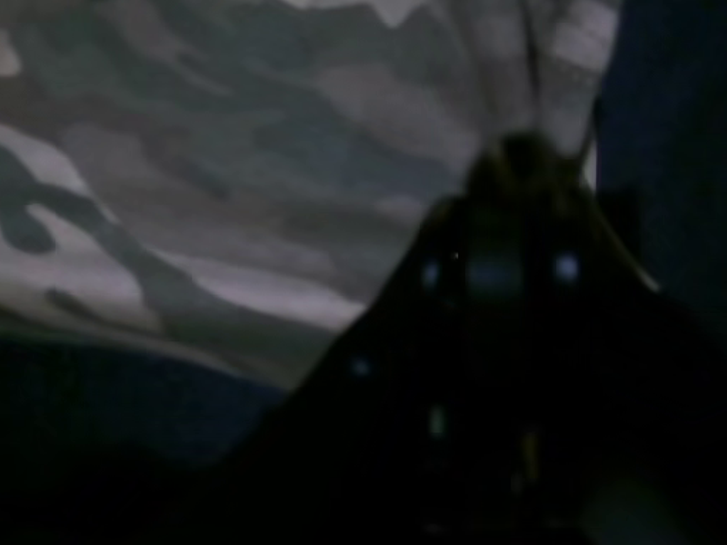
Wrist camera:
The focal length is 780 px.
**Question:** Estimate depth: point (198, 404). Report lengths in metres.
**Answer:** 0.254 metres

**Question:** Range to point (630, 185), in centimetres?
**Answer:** 26.3 centimetres

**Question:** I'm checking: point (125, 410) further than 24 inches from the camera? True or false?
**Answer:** false

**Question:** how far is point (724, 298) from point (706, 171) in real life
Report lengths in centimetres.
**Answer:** 4.6 centimetres

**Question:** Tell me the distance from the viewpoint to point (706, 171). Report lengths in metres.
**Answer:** 0.262 metres

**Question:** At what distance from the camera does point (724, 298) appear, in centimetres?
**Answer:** 25.7 centimetres

